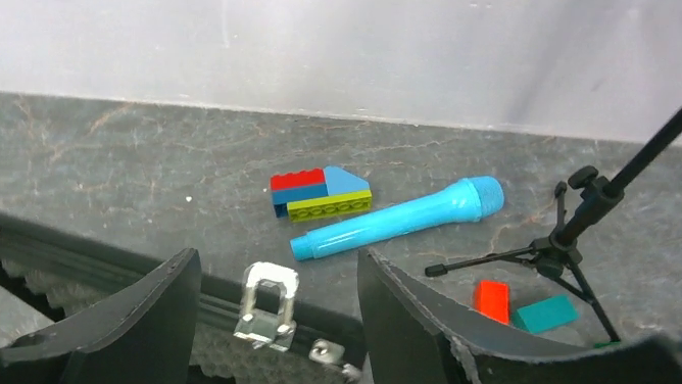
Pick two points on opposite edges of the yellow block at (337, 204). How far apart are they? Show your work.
Actual span ≈ 9.7 cm
Endpoints: (287, 213), (371, 199)
Span in pixels = √((371 − 287)² + (213 − 199)²) = 85 px
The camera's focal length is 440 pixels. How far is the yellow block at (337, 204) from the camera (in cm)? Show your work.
Distance from the camera = focal length × actual span / span in pixels = 440 × 9.7 / 85 = 50.2 cm
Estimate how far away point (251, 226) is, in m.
0.532
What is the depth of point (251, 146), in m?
0.590
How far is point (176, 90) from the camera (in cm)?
62.1
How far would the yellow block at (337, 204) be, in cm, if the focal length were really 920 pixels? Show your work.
Distance from the camera = focal length × actual span / span in pixels = 920 × 9.7 / 85 = 105.0 cm
